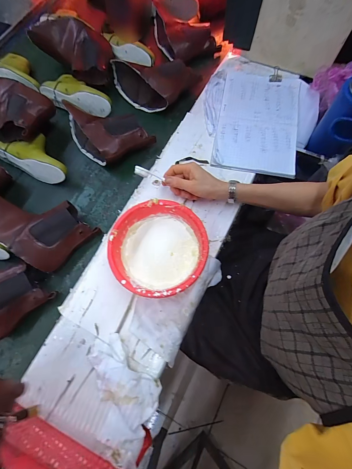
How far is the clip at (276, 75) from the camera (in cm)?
65.7
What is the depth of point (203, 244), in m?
0.444
